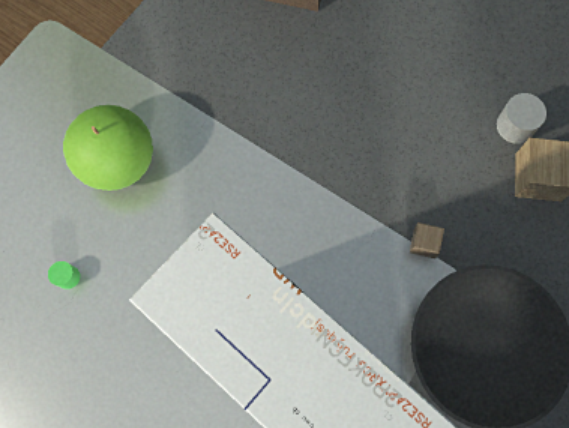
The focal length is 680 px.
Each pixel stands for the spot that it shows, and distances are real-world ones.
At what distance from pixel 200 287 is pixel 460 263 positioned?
0.27 metres

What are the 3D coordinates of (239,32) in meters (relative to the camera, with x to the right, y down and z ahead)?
(-0.040, -0.161, 0.597)

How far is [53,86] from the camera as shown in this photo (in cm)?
58.9

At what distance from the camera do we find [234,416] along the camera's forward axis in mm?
513

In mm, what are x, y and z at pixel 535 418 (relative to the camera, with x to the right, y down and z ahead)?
(177, 144, 475)

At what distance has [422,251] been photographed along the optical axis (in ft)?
1.72

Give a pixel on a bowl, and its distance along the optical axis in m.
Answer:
[491, 349], 0.515 m

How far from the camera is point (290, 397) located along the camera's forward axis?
0.32 m

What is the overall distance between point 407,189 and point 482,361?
0.15 meters

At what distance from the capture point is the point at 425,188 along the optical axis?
554 millimetres

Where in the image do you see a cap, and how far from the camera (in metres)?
(521, 117), 0.535 metres

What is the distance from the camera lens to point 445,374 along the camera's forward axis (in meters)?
0.51

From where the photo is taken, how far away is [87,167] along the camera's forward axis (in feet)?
1.68

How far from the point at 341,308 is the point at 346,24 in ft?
0.82

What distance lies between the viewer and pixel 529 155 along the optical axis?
0.52m

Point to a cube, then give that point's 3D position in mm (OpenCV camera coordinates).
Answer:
[427, 241], at (110, 21, 521)
